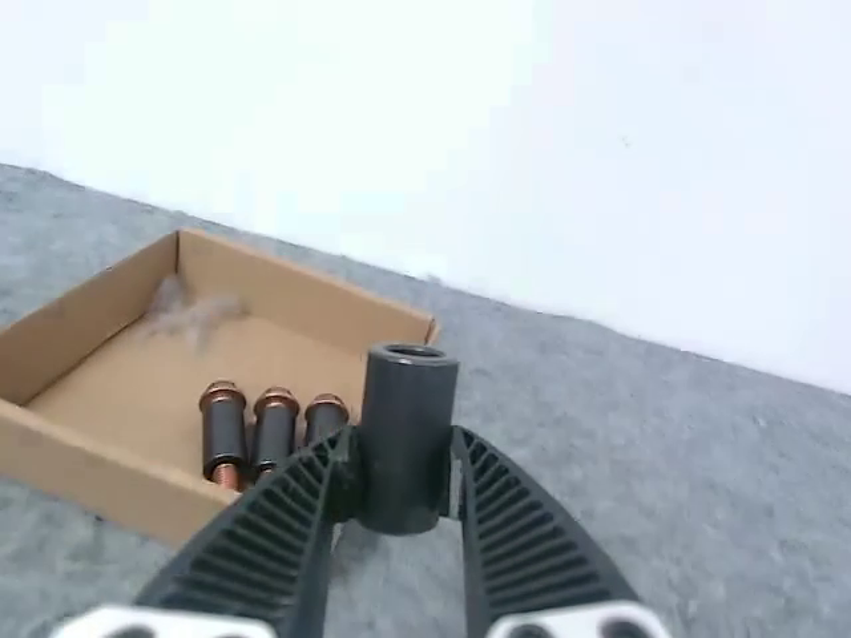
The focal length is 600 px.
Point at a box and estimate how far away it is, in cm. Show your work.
Position in the image: (99, 398)
Edge pixels: (29, 484), (312, 272)
Apparent size = sqrt((312 - 29)^2 + (484 - 272)^2) = 354 px
Physical size: about 19.2 cm
Distance = focal length * physical size / apparent size = 600 * 19.2 / 354 = 32.5 cm
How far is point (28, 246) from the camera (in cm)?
43.0
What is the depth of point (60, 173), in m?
0.513
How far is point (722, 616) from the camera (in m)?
0.326
